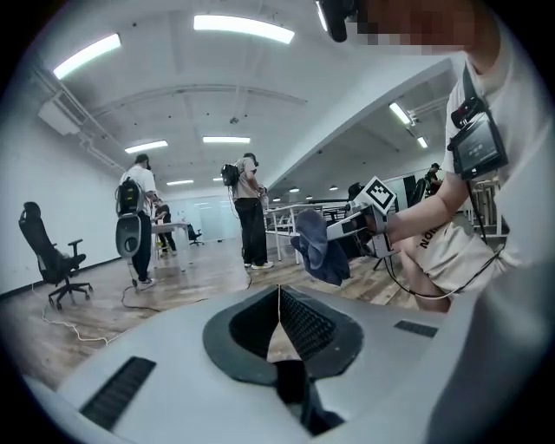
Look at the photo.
Of the spot at pixel x=199, y=167 and the spot at pixel x=244, y=232, nearest the camera position is the spot at pixel x=244, y=232.
The range from the camera to the spot at pixel x=251, y=241 is 1.61 m.
The camera depth at the spot at pixel x=171, y=192 is 4.44 m.
